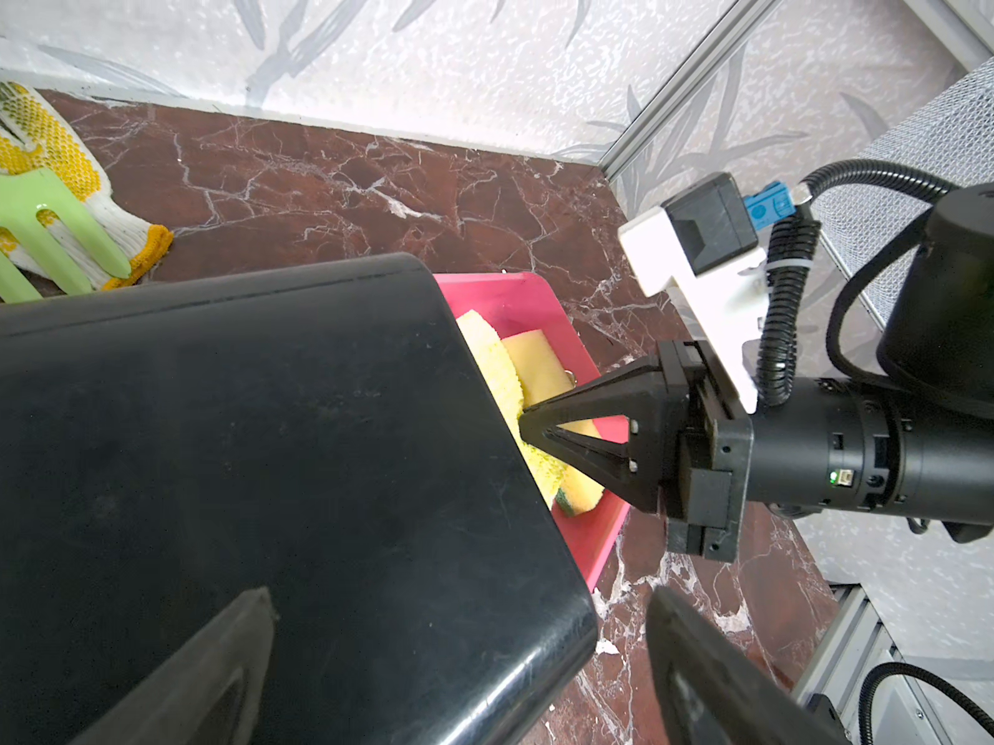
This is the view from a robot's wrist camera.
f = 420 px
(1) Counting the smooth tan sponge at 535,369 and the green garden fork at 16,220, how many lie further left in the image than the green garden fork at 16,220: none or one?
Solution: none
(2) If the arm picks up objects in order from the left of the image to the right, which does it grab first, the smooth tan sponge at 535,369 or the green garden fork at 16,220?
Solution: the green garden fork
